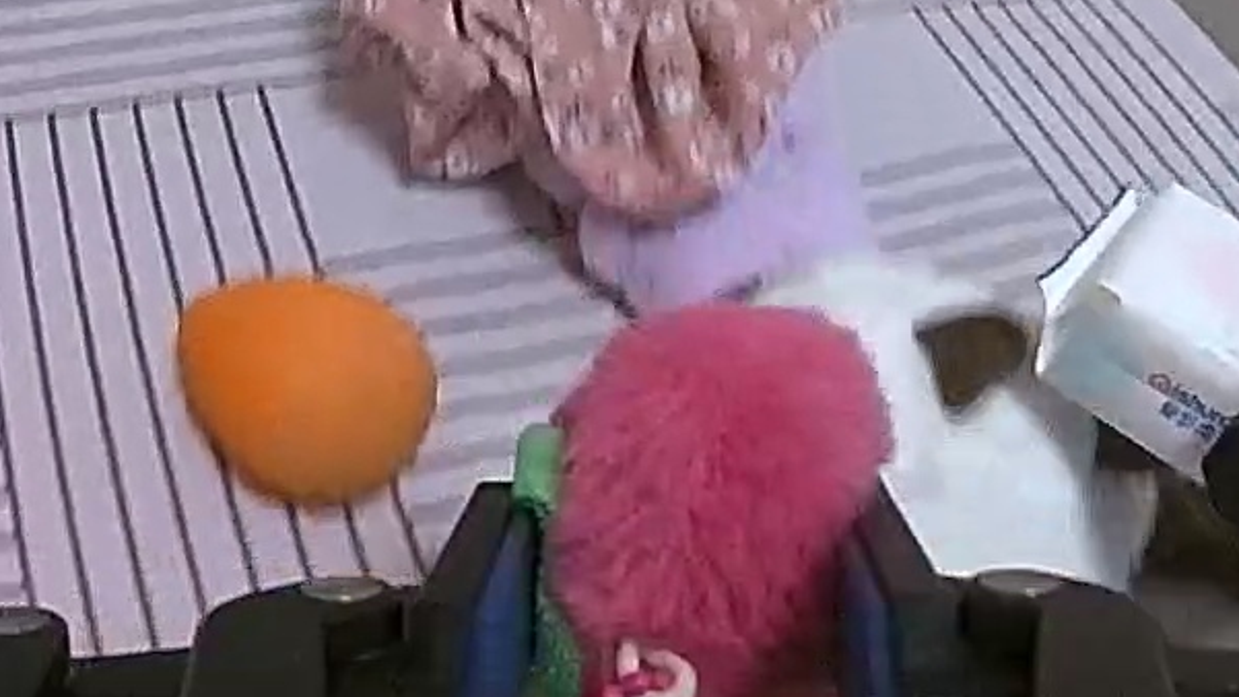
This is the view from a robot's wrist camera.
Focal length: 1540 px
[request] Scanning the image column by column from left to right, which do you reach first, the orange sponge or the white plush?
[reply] the orange sponge
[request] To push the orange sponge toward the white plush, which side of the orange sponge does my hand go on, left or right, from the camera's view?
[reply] left
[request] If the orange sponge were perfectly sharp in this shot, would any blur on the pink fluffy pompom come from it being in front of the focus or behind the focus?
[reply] in front of the focus
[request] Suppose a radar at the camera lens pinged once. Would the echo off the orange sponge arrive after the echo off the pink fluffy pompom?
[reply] yes
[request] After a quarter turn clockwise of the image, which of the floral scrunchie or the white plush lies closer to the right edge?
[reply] the floral scrunchie
